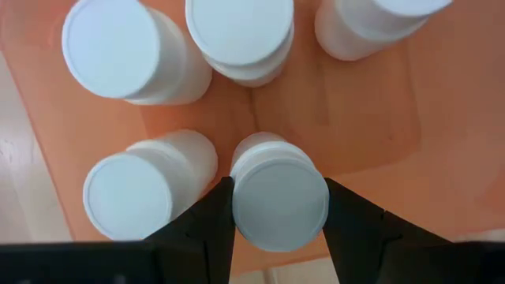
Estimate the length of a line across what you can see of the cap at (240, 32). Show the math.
Real span: about 3.2 cm
Edges: (190, 32), (288, 32)
Span in pixels = 288 - 190 = 98 px
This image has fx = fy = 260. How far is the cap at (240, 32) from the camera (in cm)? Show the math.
Distance from the camera = focal length * real span / span in pixels = 260 * 3.2 / 98 = 8.5 cm
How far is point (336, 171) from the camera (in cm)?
16.2
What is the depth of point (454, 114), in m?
0.152
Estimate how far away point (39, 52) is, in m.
0.161
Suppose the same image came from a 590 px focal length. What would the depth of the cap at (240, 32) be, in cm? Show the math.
Distance from the camera = focal length * real span / span in pixels = 590 * 3.2 / 98 = 19.3 cm
